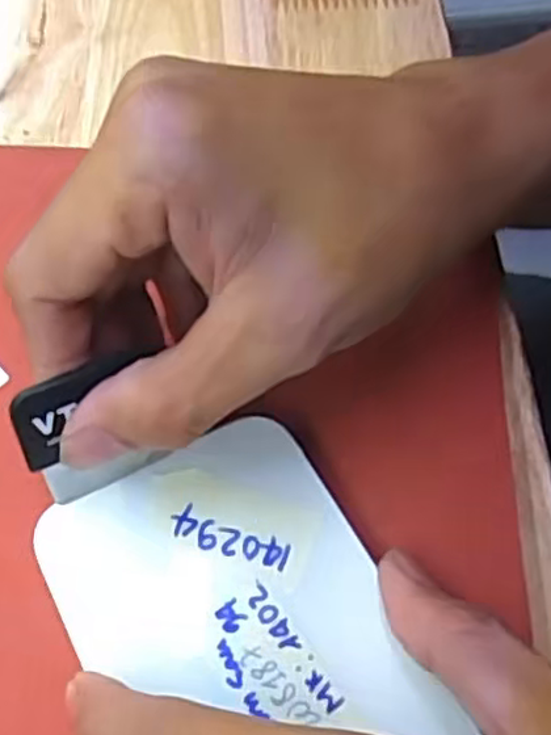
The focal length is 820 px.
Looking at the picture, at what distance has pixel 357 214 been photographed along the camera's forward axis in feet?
0.59

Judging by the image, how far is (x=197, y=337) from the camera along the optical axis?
0.18 metres

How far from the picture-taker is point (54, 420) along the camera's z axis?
0.644 feet

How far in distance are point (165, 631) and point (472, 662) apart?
0.07 meters

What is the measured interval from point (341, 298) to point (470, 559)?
0.292ft

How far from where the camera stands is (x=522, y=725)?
16.9 centimetres

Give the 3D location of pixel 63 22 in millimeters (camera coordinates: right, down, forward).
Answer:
(-89, -144, 334)

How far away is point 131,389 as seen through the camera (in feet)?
0.61

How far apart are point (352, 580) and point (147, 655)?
55 millimetres

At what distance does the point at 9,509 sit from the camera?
223 millimetres

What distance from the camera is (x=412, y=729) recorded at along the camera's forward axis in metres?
0.20

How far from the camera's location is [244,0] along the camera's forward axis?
1.136 ft

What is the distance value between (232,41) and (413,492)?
20.2cm

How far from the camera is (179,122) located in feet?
0.54

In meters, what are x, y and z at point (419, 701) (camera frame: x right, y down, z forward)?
(0.032, 0.079, 0.201)

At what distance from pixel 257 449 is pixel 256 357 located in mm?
54

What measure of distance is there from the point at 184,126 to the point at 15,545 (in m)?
0.12

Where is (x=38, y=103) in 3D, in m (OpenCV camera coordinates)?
(-0.093, -0.104, 0.311)
